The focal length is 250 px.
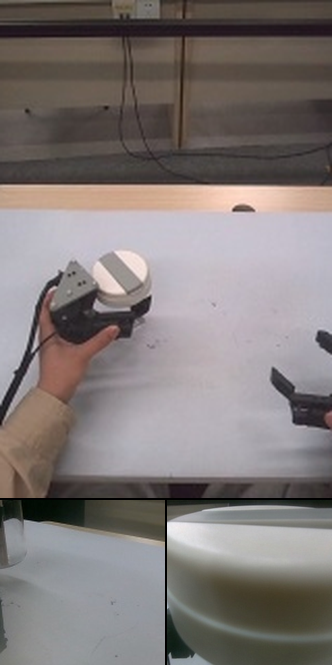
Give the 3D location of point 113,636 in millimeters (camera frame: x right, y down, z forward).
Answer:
(30, 51, 230)

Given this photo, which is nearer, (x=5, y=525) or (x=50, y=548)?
(x=5, y=525)

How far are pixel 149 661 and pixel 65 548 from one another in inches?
12.20

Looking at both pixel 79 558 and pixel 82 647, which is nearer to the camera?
pixel 82 647

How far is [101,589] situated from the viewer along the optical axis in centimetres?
31.3

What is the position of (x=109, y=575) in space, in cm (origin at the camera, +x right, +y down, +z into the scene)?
(3.8, -1.0, 35.2)

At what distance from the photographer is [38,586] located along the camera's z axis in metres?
0.328

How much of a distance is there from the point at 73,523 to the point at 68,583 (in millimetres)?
1144

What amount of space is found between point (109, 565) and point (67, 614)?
14.8cm

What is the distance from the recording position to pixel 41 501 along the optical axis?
46.58 inches

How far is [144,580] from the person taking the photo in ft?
1.094

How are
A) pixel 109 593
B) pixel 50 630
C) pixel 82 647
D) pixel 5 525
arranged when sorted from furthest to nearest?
pixel 109 593, pixel 5 525, pixel 50 630, pixel 82 647

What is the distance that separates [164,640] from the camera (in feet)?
0.726

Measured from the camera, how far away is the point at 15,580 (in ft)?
1.137

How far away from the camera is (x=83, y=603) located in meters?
0.285

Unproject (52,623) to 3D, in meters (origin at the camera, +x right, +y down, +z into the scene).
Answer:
(-0.030, 0.042, 0.252)

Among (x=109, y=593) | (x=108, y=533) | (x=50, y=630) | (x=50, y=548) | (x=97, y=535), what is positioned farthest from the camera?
(x=108, y=533)

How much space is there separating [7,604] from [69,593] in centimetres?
7.5

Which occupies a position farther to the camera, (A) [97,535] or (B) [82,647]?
(A) [97,535]

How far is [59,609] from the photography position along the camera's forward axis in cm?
27.7

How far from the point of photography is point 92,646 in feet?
0.719

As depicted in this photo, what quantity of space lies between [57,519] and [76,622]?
112.7 cm

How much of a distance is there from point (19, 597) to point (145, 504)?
141.6 centimetres
